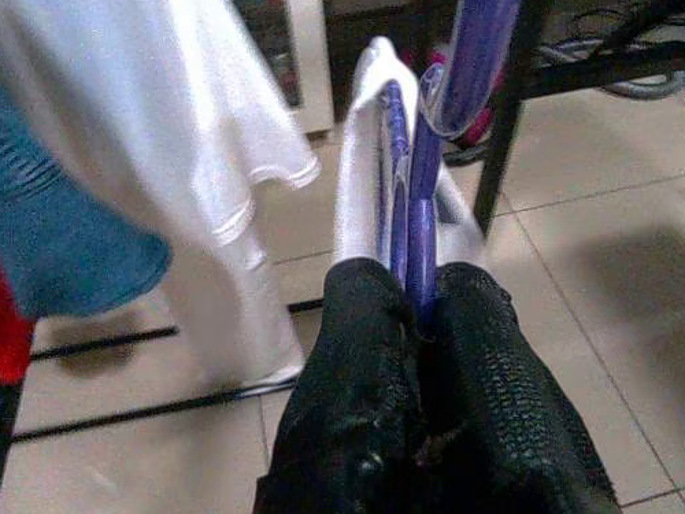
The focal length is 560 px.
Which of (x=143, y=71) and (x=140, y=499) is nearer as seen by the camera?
(x=143, y=71)

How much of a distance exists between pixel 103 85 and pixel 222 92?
3.12 inches

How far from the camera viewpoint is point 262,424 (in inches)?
33.03

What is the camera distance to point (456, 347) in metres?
0.071

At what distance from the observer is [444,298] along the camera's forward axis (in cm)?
8.2

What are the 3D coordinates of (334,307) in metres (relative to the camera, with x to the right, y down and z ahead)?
(-0.001, 0.007, 0.078)

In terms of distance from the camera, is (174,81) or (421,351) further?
(174,81)

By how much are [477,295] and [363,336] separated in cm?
2.1

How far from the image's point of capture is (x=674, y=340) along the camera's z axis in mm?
894

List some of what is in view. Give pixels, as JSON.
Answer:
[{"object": "purple plastic hanger", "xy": [455, 70]}]

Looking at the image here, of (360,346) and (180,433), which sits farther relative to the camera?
(180,433)

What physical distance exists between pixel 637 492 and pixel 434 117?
0.896 m

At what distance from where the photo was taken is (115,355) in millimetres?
911

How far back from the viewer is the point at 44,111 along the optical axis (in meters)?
0.399

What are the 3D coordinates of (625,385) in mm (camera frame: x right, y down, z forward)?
(446, 203, 862)

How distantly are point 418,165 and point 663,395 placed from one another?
93.7 centimetres

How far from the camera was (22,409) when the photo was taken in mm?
866

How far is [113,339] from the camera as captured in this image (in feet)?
2.974
